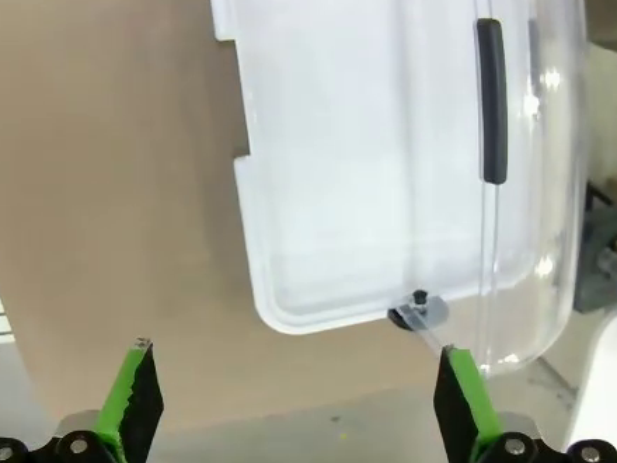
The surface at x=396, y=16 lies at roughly 42.2cm from the camera.
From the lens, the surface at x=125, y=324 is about 48.1cm away.
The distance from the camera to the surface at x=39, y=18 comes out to 36.4cm.
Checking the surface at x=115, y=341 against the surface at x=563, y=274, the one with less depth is the surface at x=563, y=274.
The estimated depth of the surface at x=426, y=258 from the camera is 50.9cm.
